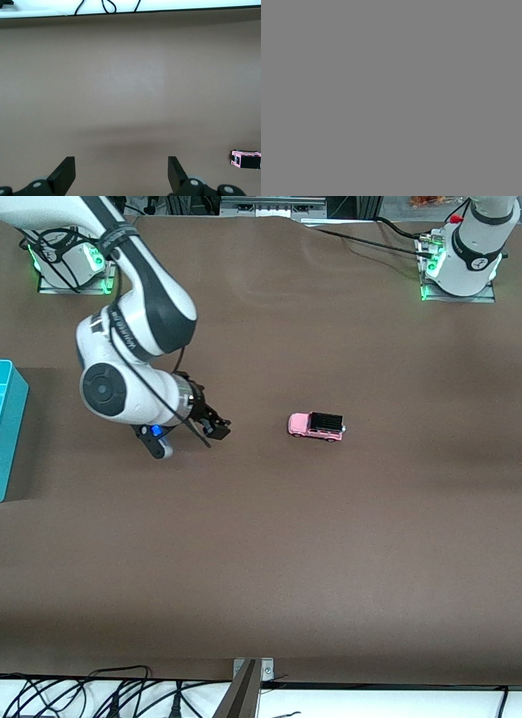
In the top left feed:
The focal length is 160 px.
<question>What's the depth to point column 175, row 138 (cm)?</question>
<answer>58.2 cm.</answer>
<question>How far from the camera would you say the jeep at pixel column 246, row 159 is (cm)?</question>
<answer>53.3 cm.</answer>
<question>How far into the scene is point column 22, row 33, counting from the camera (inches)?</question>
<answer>22.8 in.</answer>
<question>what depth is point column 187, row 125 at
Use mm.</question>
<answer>583 mm.</answer>
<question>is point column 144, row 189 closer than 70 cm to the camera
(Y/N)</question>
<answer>Y.</answer>
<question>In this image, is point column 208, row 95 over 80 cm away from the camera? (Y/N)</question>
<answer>N.</answer>
